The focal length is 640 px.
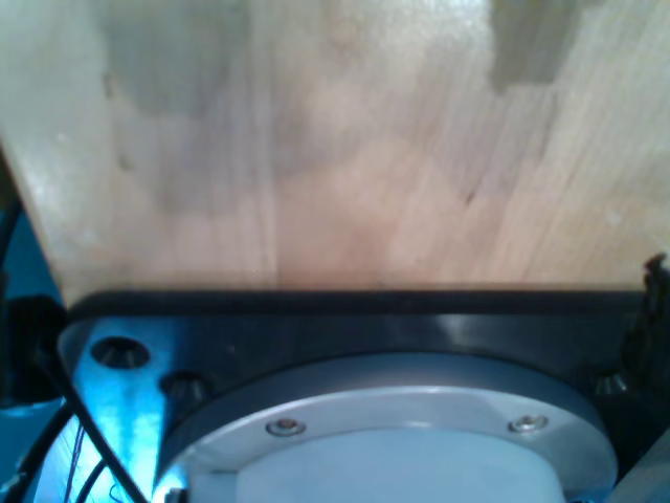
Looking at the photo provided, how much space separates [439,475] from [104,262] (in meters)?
0.079

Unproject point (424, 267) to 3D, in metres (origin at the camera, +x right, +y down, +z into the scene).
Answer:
(0.018, 0.002, 0.127)

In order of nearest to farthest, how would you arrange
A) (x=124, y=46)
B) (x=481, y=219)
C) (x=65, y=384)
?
(x=124, y=46), (x=481, y=219), (x=65, y=384)

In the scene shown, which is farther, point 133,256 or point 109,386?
point 109,386

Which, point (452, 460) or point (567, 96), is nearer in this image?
point (567, 96)

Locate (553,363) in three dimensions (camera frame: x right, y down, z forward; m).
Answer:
(0.049, 0.024, 0.144)

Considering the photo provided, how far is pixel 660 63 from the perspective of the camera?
96 mm

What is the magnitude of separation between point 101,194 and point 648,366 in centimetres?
10.9

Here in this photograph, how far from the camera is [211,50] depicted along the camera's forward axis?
0.092 m

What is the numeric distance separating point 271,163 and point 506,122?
0.127 feet

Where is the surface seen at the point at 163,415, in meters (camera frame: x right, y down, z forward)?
(-0.040, 0.038, 0.151)

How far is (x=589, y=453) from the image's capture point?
0.155 meters

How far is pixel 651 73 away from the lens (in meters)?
0.097

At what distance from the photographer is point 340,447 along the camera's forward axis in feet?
0.444

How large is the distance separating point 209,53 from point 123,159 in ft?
0.082

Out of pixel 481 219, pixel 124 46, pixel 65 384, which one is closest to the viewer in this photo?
pixel 124 46

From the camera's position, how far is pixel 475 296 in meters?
0.133

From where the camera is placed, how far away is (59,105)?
9.7 cm

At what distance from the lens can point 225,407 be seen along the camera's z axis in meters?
0.135

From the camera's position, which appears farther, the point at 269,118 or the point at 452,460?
the point at 452,460

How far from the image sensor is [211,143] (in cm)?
10.3

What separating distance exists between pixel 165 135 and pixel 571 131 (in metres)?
0.065

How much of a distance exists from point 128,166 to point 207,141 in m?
0.014
